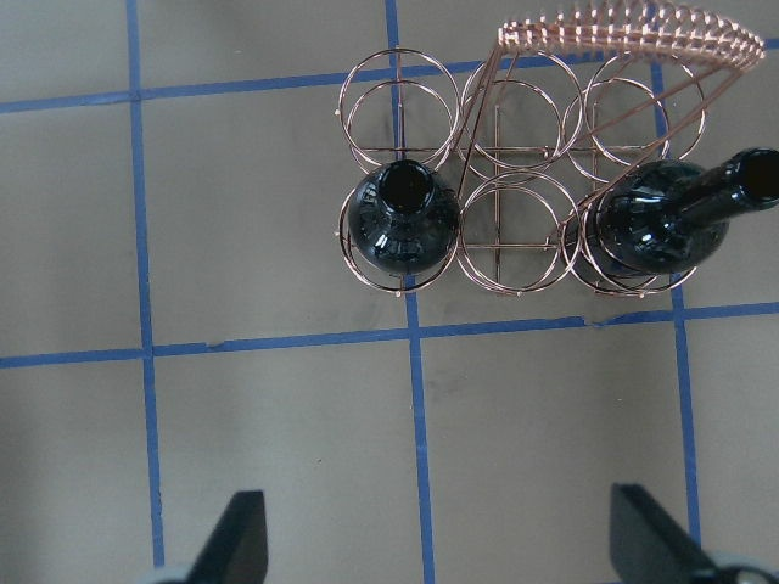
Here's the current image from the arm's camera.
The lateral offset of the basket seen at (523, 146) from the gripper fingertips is 10 centimeters right.
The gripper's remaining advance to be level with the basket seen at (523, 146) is 36 centimeters.
